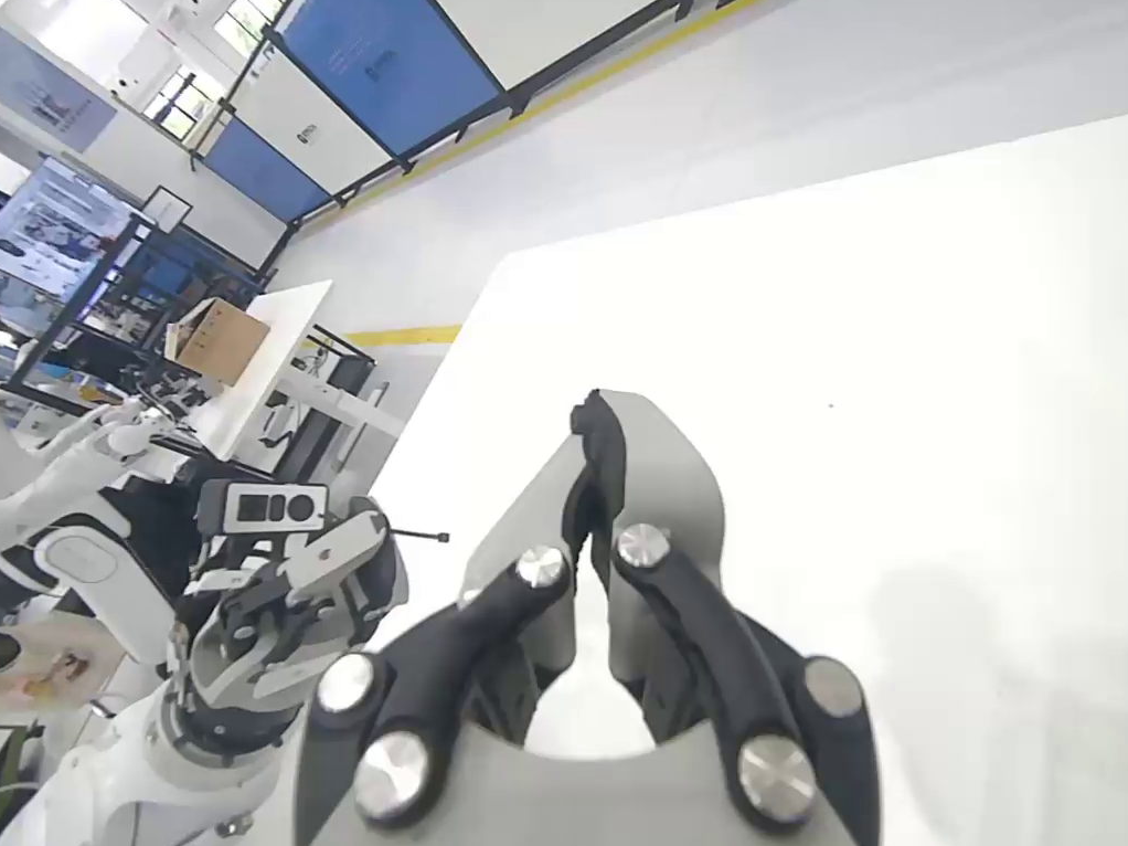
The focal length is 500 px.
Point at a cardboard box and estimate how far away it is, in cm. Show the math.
Position in the image: (214, 341)
Edge pixels: (194, 370), (232, 305)
Span in pixels = sqrt((232 - 194)**2 + (370 - 305)**2) = 75 px
Actual span ~ 21.7 cm
Depth = focal length * actual span / span in pixels = 500 * 21.7 / 75 = 144.7 cm
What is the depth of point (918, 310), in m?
0.341
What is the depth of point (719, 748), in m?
0.062
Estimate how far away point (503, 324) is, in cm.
64.0
